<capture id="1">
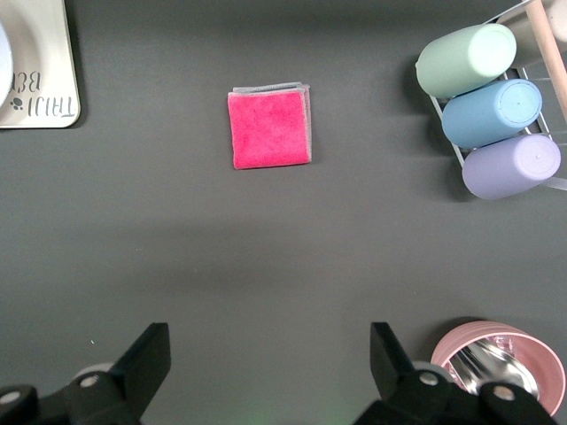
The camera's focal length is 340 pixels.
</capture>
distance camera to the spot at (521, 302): 57.8 cm
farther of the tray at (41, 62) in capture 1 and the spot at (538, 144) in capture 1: the tray at (41, 62) in capture 1
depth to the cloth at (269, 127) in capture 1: 51.8 cm
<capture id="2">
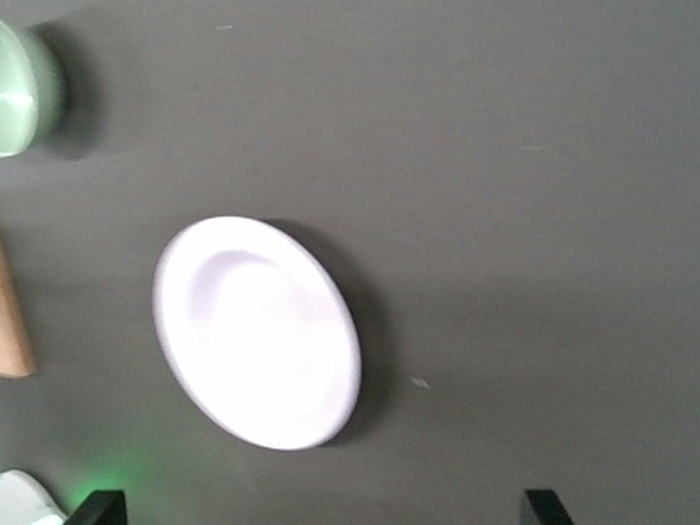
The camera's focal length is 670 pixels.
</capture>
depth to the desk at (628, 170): 42.3 cm
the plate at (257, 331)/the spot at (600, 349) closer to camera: the spot at (600, 349)
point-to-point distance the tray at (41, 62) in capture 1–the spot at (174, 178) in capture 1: 27.1 cm
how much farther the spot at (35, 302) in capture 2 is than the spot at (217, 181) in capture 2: 21.2 cm
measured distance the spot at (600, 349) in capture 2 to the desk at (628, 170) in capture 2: 12.6 cm
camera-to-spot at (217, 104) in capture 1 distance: 53.3 cm
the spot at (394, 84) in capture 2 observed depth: 49.0 cm
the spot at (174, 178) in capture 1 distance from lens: 56.4 cm
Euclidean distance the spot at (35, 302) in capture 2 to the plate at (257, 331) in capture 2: 35.8 cm
